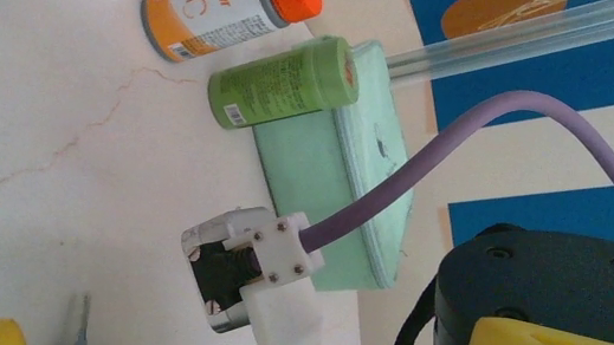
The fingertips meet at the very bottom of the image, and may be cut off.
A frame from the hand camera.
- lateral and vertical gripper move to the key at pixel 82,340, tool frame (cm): left: 7.9, down: 10.2
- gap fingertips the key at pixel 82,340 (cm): 15.9
